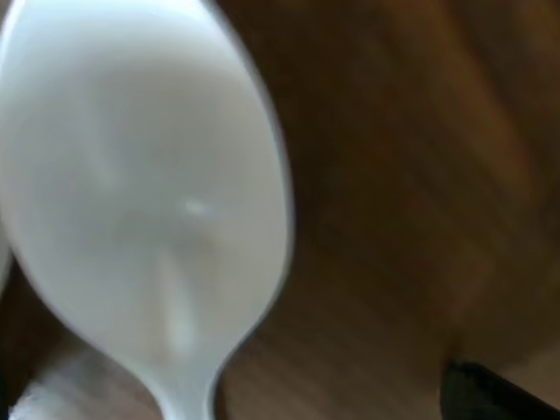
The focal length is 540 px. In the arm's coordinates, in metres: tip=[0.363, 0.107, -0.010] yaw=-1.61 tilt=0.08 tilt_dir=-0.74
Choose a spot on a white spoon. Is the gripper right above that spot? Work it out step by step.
White spoon: pixel (137, 157)
Going straight down, the gripper lands at: (211, 391)
Offset right in the image ~ -0.010 m
Offset up in the image ~ 0.047 m
Image right, in the arm's axes = (cos(yaw), sin(yaw)) = (cos(-1.61), sin(-1.61)) = (-0.039, -0.999)
Image up, in the arm's axes = (-sin(yaw), cos(yaw)) = (0.999, -0.039)
Move = offset right * image right + offset up * image up = -0.010 * (-0.039, -0.999) + 0.047 * (0.999, -0.039) = (0.047, 0.008) m
Goal = tip + move = (0.363, 0.107) + (0.047, 0.008) = (0.410, 0.115) m
Distance to move = sqrt(0.047**2 + 0.008**2) = 0.048 m
Lined up (within 0.02 m)? 0.048 >= 0.02, so no
